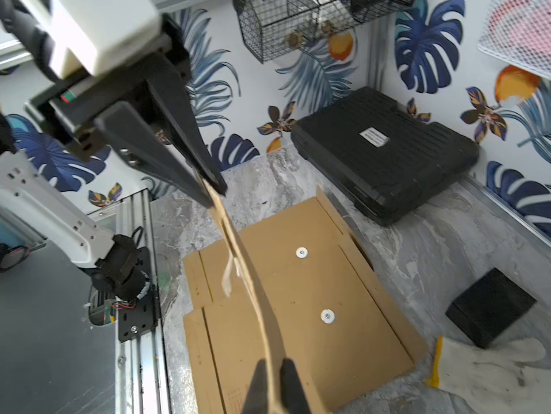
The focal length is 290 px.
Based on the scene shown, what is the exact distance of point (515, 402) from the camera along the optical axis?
0.391 meters

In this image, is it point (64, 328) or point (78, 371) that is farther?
point (64, 328)

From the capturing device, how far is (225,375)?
1.566 ft

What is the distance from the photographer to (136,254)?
1.812ft

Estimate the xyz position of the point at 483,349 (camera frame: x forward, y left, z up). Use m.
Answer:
(0.435, -0.324, -0.206)

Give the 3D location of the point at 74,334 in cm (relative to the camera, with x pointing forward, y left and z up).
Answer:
(57.1, 40.3, -24.0)

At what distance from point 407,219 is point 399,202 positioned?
2.75 inches

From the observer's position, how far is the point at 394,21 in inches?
29.37

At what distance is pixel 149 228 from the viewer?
0.732 meters

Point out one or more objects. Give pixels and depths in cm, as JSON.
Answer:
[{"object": "black case", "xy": [385, 154], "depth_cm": 64.5}]

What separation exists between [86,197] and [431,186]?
2.801 feet

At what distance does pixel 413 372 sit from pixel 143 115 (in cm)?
49.1

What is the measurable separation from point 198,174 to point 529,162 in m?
0.649

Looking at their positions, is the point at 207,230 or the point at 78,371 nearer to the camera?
the point at 78,371

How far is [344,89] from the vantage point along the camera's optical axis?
87.0 cm

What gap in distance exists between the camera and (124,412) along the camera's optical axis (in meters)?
0.468

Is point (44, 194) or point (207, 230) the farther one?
point (207, 230)

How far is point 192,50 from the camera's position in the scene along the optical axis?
656mm
